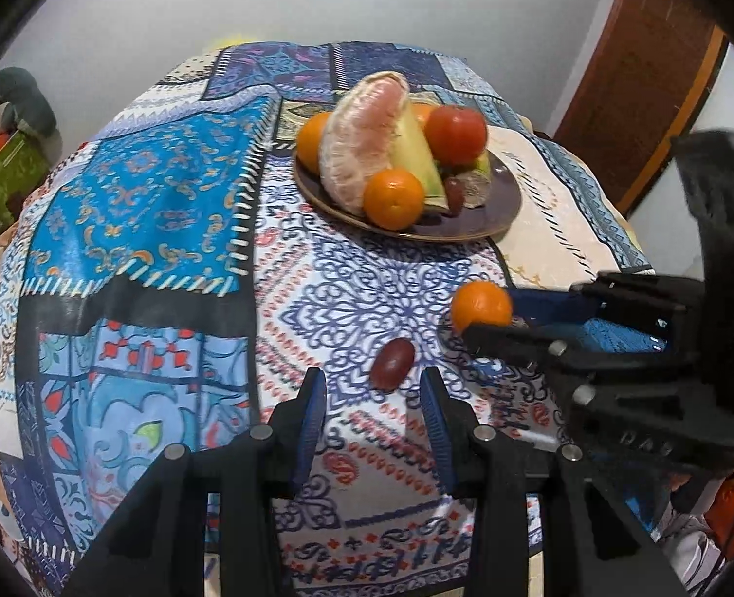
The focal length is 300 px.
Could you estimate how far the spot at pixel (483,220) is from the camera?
206 millimeters.
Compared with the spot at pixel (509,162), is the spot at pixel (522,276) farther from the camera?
No.
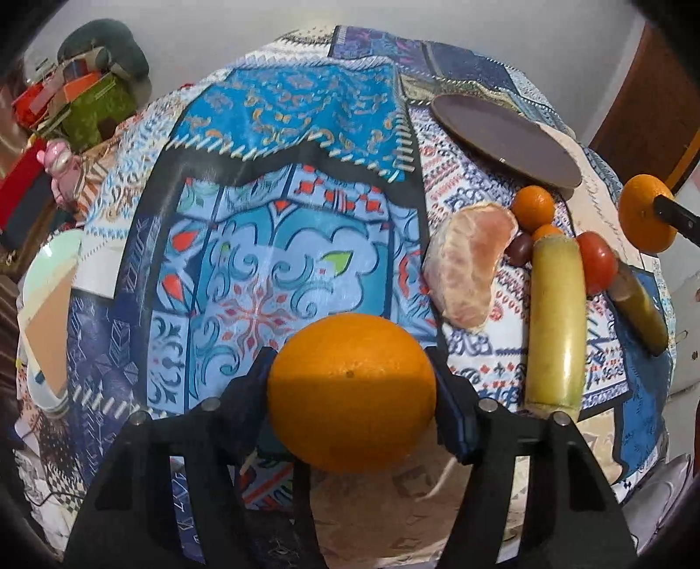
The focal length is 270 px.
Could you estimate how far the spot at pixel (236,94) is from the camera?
188 millimeters.
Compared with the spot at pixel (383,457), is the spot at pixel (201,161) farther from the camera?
Yes.
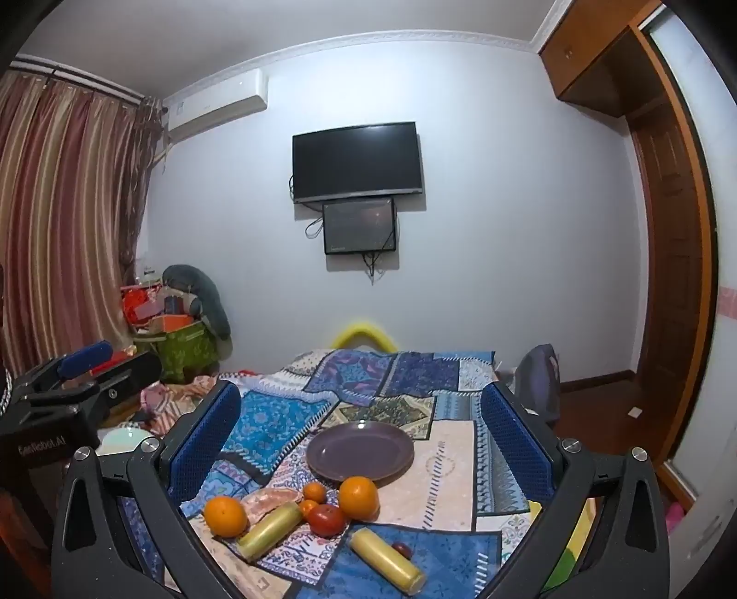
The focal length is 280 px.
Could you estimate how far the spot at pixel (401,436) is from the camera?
502 millimeters.
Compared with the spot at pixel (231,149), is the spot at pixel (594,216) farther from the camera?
No.
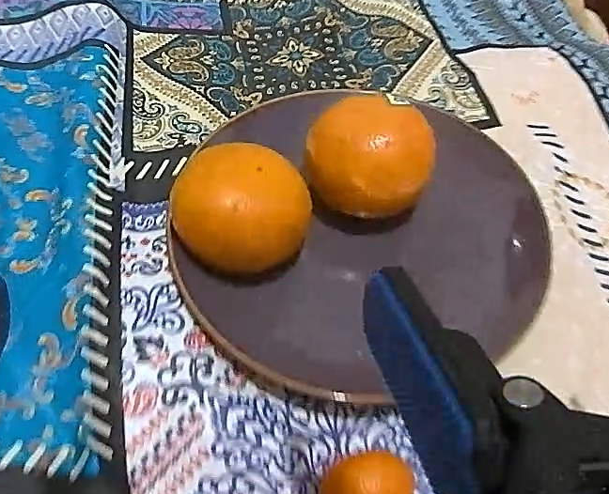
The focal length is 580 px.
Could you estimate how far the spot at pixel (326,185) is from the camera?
279 millimeters.
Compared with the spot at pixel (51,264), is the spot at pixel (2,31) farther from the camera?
Yes.
